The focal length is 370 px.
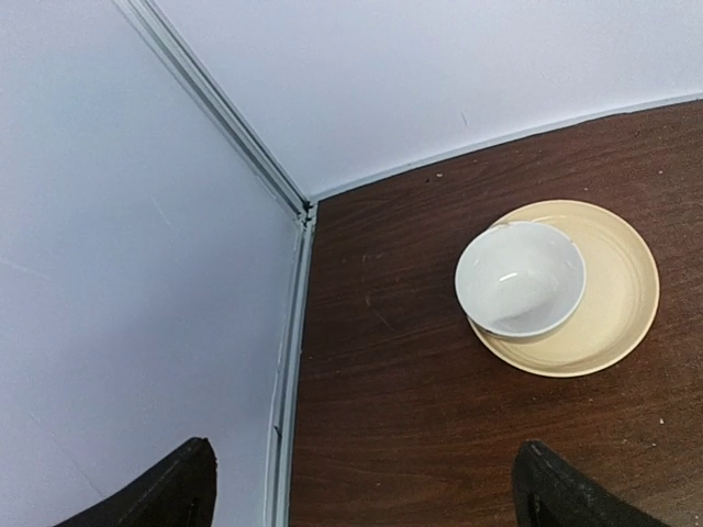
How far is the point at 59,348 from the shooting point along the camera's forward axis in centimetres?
22.1

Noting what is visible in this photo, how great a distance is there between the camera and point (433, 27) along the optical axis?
1.296 ft

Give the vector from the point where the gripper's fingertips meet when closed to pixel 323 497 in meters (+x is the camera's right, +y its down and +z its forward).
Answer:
(-0.039, 0.171, 0.231)

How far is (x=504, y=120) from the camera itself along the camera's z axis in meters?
0.493

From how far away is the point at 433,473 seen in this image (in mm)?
298

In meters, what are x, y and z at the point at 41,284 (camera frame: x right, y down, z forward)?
(-0.253, 0.008, 0.217)

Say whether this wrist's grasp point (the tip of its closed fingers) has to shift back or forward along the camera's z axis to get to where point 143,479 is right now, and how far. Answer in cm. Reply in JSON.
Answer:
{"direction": "back", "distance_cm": 2.7}

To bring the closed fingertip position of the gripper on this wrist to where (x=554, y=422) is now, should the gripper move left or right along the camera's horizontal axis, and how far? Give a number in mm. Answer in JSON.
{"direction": "right", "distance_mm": 167}

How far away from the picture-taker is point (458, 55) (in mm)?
422

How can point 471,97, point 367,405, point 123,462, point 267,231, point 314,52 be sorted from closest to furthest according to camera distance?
point 123,462 < point 367,405 < point 314,52 < point 471,97 < point 267,231

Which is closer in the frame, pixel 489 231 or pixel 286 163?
pixel 489 231

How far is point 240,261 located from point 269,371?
5.83 inches

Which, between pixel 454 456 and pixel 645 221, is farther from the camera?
pixel 645 221

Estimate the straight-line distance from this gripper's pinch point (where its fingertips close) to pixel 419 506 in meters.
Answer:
0.251

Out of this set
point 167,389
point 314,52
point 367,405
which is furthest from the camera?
point 314,52

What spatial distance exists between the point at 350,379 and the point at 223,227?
0.249 metres

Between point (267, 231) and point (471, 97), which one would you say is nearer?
point (471, 97)

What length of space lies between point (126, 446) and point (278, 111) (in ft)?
1.540

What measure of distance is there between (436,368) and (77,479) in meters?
0.340

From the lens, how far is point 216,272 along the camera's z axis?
42.3 cm

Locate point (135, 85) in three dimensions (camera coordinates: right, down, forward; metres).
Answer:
(-0.272, -0.228, 0.349)

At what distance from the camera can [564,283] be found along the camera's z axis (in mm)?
288

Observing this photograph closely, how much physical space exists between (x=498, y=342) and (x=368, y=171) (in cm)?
37.0

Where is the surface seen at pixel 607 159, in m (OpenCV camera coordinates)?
(0.322, -0.150, 0.394)

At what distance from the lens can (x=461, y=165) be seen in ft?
1.651

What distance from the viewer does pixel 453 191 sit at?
0.481 meters

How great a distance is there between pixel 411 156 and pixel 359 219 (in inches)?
5.35
